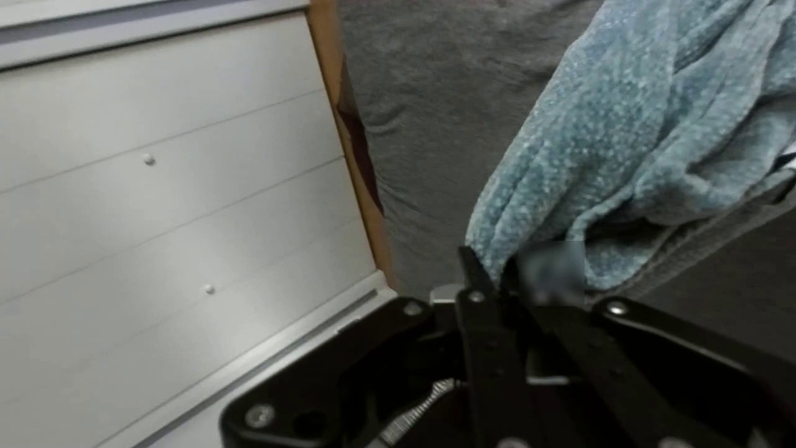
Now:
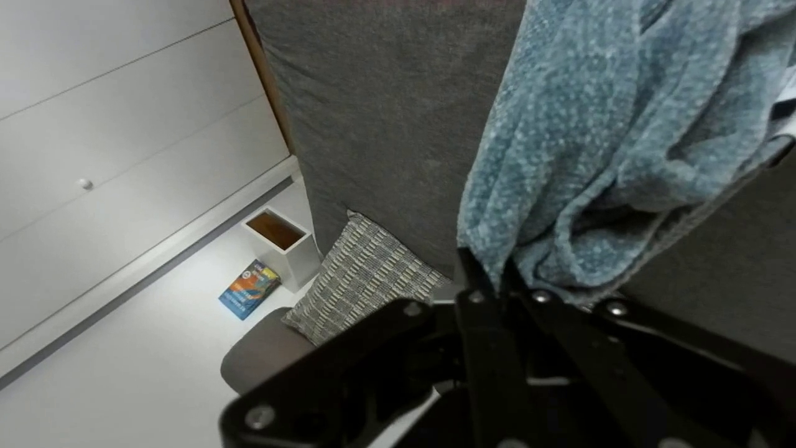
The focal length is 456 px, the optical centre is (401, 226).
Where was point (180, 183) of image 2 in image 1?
[282, 292]
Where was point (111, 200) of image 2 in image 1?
[225, 305]
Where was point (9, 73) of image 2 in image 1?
[173, 200]
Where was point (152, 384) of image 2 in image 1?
out of view
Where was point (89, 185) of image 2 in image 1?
[212, 290]
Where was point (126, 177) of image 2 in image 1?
[241, 285]
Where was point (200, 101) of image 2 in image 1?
[308, 221]
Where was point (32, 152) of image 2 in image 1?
[176, 261]
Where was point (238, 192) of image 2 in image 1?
[329, 302]
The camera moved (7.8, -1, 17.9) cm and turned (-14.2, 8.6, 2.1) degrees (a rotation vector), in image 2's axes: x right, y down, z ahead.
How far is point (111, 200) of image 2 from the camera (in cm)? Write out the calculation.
Same point in image 1: (225, 305)
Lens distortion: small
With the camera's turn undone = (225, 305) rotated by (14.2, -8.6, -2.1) degrees = (145, 201)
Parallax in x = 145 - 111 = 34 px
Pixels from centre = 145 - 401 = -256 px
Depth = (focal length * move right - pixels from centre * move ahead) / parallax = (456 * 7.8 - (-256) * 17.9) / 34 = (3556.8 - (-4582.4)) / 34 = 8139.2 / 34 = 239.4 cm
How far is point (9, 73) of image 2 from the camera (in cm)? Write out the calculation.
Same point in image 1: (173, 200)
Lens distortion: small
With the camera's turn undone = (173, 200) rotated by (14.2, -8.6, -2.1) degrees = (63, 85)
Parallax in x = 63 - 9 = 54 px
Pixels from centre = 63 - 401 = -338 px
Depth = (focal length * move right - pixels from centre * move ahead) / parallax = (456 * 7.8 - (-338) * 17.9) / 54 = (3556.8 - (-6050.2)) / 54 = 9607 / 54 = 177.9 cm
